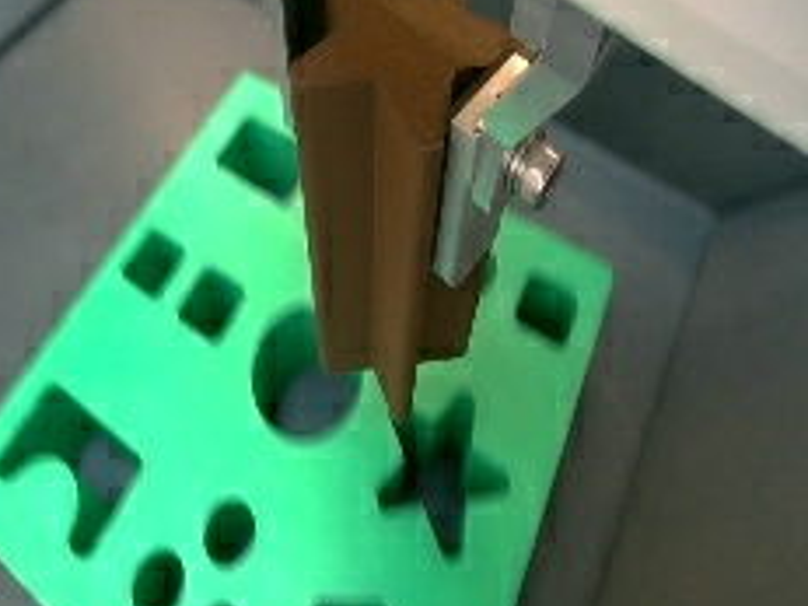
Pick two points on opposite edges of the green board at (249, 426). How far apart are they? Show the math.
Physical size ≈ 22.9 cm
Endpoints: (62, 327), (523, 571)
Size in the image = √((523 - 62)² + (571 - 327)²) = 522 px
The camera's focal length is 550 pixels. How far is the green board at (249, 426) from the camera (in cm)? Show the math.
Distance from the camera = focal length · physical size / size in the image = 550 · 22.9 / 522 = 24.1 cm
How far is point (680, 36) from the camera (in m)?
0.068
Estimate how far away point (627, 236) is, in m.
0.336
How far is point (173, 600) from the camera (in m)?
0.249
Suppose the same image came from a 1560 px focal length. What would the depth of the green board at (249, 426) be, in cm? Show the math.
Distance from the camera = focal length · physical size / size in the image = 1560 · 22.9 / 522 = 68.4 cm
